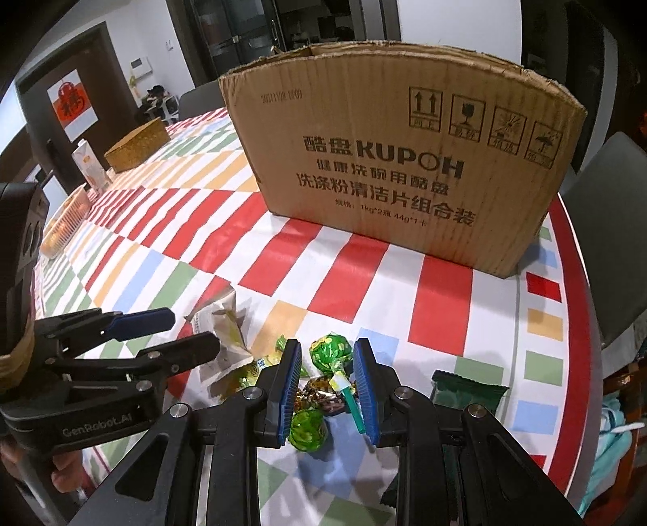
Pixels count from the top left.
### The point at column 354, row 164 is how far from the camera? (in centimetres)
Roughly 14.9 centimetres.

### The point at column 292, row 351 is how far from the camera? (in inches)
4.1 inches or so.

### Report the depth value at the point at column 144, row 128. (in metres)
Around 0.481 metres.

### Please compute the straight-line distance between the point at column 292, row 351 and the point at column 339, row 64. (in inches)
5.6 inches

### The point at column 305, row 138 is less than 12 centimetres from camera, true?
No.

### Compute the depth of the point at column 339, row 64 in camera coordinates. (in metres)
Close to 0.093 metres.

